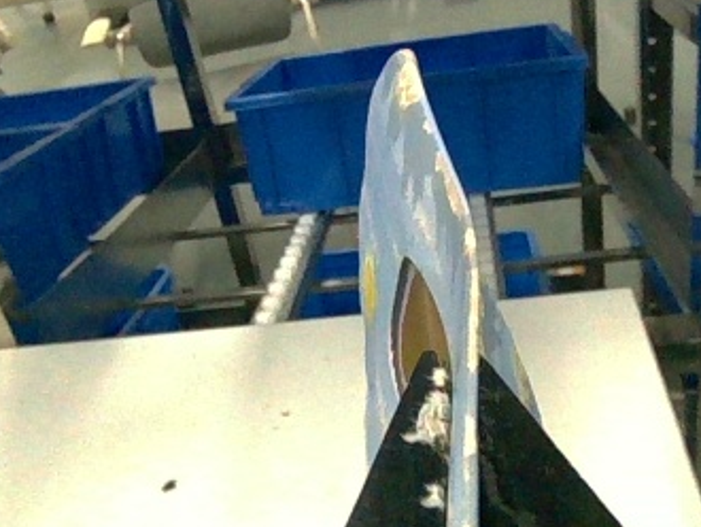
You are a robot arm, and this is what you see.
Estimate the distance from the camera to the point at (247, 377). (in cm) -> 70.1
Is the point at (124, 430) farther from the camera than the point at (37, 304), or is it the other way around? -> point at (37, 304)
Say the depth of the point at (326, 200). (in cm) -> 113.8
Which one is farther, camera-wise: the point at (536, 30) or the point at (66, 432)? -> point at (536, 30)
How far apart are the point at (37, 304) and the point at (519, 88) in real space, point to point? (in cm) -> 60.4
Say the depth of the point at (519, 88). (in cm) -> 103.5
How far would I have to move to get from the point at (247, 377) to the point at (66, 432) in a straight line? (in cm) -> 14.7
